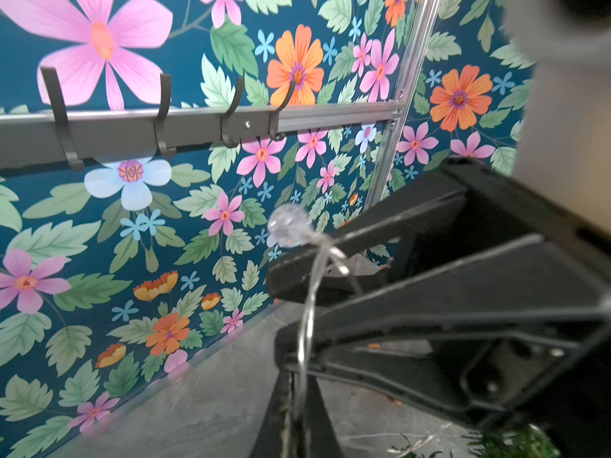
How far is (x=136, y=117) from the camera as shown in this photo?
24.5cm

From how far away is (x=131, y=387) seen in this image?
0.407m

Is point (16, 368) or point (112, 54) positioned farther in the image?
point (16, 368)

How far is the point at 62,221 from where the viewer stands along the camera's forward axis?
260 millimetres

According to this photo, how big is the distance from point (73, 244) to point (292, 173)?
0.324 meters

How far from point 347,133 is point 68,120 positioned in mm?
452

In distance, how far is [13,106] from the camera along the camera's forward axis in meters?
0.202

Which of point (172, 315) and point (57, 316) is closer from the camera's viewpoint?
point (57, 316)

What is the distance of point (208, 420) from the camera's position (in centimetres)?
40.1

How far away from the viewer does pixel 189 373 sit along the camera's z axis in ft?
1.504

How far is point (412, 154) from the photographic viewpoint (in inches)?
26.11

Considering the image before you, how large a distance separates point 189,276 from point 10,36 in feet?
0.991

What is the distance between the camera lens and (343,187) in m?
0.623

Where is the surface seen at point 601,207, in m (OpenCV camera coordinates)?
(0.079, -0.005, 0.070)

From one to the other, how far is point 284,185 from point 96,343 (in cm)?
35.3

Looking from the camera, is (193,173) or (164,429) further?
(164,429)

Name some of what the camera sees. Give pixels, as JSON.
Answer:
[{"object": "round clear bulb", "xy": [289, 230]}, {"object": "string light", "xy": [309, 301]}]

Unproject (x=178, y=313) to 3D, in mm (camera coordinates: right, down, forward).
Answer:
(-210, 131, 418)
